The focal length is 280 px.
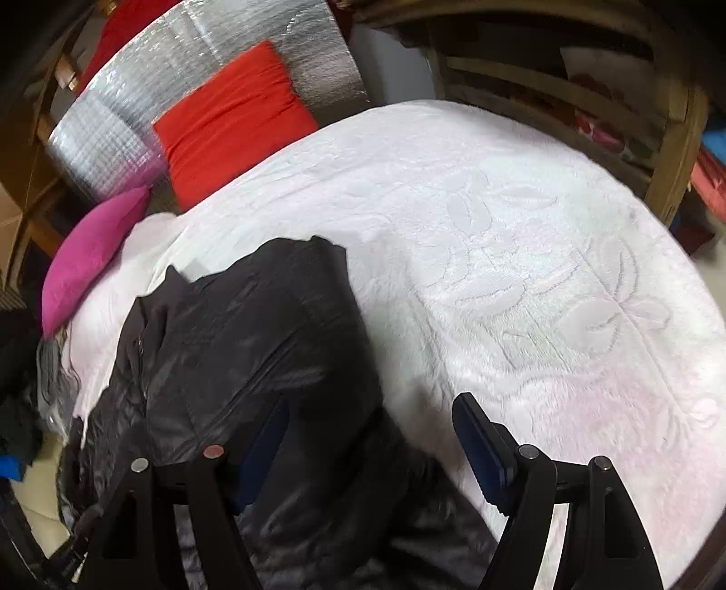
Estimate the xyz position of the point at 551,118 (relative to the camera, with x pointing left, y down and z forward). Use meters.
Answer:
(-0.401, -0.438, 0.386)

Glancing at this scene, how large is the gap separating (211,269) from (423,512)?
0.33 metres

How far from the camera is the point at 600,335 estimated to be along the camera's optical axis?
0.419ft

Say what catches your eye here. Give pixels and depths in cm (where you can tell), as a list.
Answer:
- jacket (236, 363): 17.5 cm
- bedspread (521, 282): 16.5 cm
- silver foil sheet (135, 105)

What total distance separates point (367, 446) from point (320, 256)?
0.402 ft

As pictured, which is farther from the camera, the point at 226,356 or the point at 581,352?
the point at 226,356

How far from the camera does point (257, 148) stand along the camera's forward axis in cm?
50.2

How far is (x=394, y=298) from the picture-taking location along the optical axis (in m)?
0.19

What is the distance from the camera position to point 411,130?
0.34 meters

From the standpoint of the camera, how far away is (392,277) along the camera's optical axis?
0.663 ft

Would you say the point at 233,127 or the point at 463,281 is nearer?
the point at 463,281

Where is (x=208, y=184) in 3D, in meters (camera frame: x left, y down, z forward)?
(0.367, -0.311, 0.511)

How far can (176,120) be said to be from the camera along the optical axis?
0.47 metres

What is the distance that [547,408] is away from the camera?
0.399ft

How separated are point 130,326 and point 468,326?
423mm

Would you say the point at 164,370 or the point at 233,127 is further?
the point at 233,127

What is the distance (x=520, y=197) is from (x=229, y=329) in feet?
0.88

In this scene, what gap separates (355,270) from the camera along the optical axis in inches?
8.56
